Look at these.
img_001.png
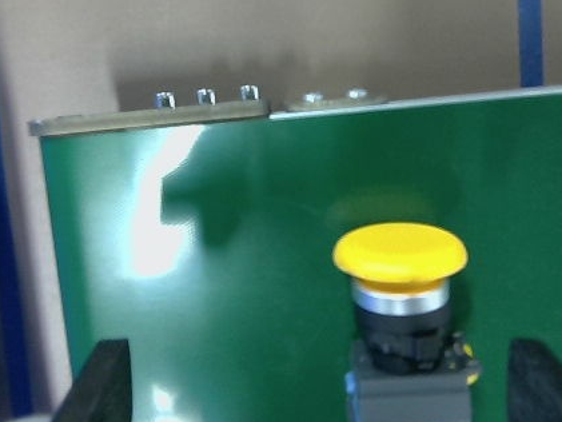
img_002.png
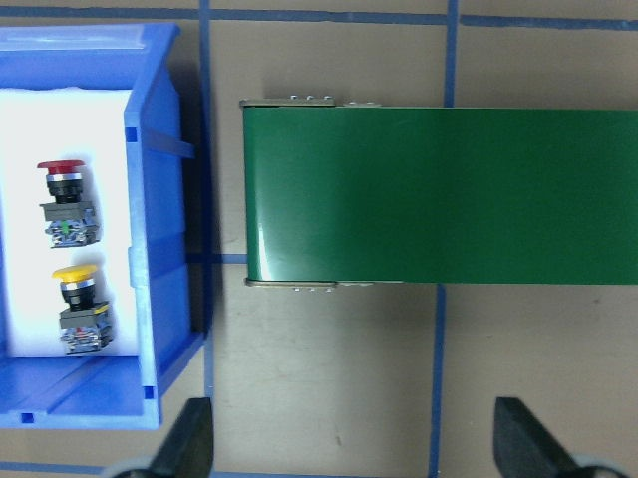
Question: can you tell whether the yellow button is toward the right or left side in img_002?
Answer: left

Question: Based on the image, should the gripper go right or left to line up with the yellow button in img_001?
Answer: right

